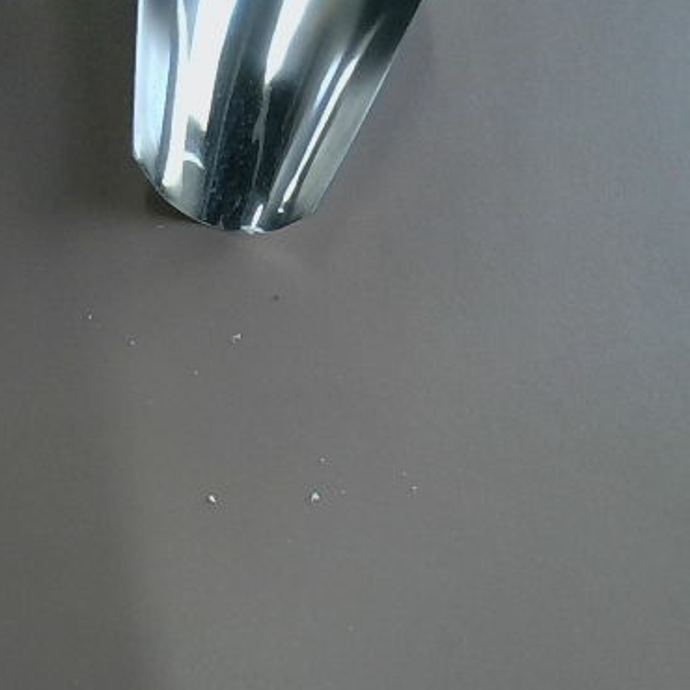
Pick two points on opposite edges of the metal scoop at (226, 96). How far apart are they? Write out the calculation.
Actual size ≈ 8.4 cm
Edge pixels: (133, 96), (375, 96)
Apparent size = 375 − 133 = 242 px
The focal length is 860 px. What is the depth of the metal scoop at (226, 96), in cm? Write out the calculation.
Depth = focal length × actual size ÷ apparent size = 860 × 8.4 ÷ 242 = 29.9 cm
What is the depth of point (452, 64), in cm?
31.8
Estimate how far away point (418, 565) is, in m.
0.33
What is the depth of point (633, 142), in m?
0.32
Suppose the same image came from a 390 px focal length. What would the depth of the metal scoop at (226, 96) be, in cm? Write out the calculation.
Depth = focal length × actual size ÷ apparent size = 390 × 8.4 ÷ 242 = 13.5 cm
